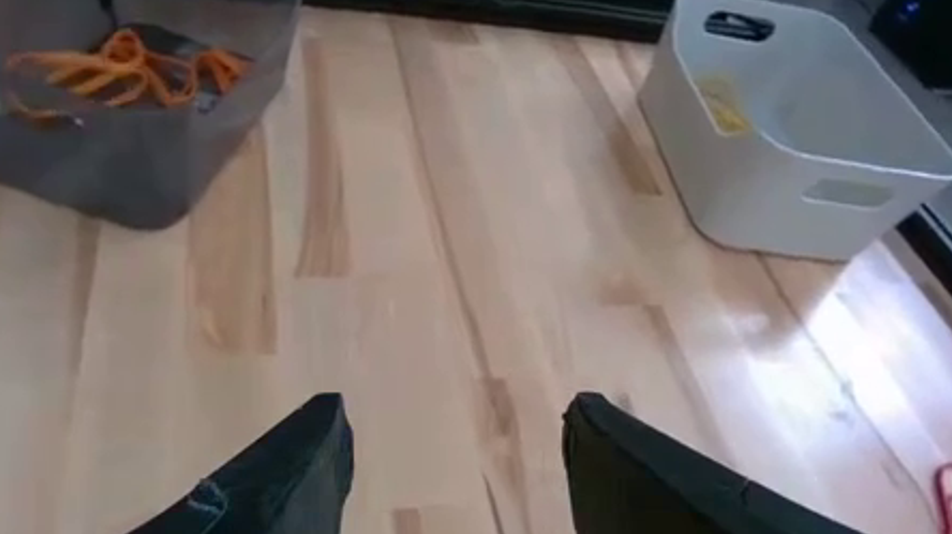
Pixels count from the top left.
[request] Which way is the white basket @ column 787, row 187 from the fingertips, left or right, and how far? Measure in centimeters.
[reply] Close to 21.5 cm right.
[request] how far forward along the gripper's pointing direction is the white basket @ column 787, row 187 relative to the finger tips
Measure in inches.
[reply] Around 12.1 in forward.
